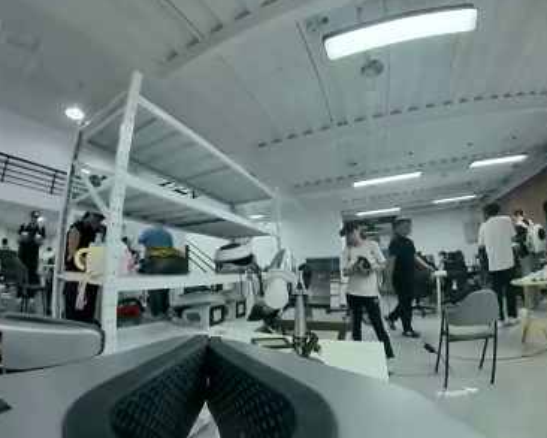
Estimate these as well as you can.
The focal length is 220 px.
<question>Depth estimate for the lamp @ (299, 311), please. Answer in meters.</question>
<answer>0.6</answer>
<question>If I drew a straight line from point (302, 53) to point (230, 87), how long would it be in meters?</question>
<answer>0.8</answer>
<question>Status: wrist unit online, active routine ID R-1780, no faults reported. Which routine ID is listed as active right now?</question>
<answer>Routine R-1780</answer>
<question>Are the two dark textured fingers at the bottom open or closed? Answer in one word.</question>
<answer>Closed</answer>
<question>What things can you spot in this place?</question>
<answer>I can see metal shelving, several people, a grey chair, tables, ceiling lights and the dark textured fingers of a gripper.</answer>
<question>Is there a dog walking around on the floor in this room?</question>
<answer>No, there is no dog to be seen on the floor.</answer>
